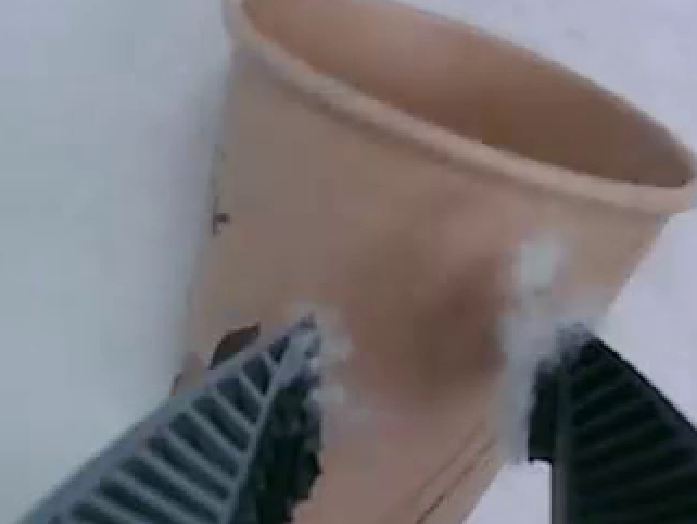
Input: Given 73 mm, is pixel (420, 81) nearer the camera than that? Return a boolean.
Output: False
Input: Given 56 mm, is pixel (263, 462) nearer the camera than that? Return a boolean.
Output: False
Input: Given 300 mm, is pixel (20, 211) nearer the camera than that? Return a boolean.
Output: True
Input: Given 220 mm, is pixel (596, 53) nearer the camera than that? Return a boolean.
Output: True
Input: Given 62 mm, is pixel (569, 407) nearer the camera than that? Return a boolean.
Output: False
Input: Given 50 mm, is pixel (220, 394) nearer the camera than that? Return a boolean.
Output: False
